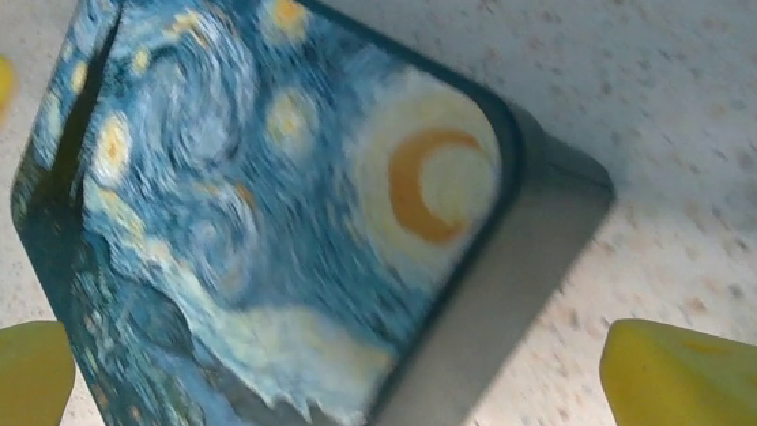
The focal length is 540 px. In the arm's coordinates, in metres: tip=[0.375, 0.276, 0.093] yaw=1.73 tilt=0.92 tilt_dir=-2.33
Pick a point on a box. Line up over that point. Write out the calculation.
Box: at (259, 213)
Where the gripper would land: (354, 344)
Gap right in the picture ≈ -0.025 m
Gap up in the picture ≈ 0.025 m
Picture right, in the arm's axes = (cos(yaw), sin(yaw)) = (cos(1.73), sin(1.73)) = (-0.159, 0.987)
Picture up, in the arm's axes = (-sin(yaw), cos(yaw)) = (-0.987, -0.159)
Move = gap right * picture right + gap up * picture up = -0.025 * (-0.159, 0.987) + 0.025 * (-0.987, -0.159) = (-0.021, -0.029) m
Goal = tip + move = (0.375, 0.276) + (-0.021, -0.029) = (0.354, 0.247) m
Length of the move = sqrt((-0.021)^2 + (-0.029)^2) = 0.036 m
Already lined up (within 0.02 m)? 0.036 >= 0.02, so no
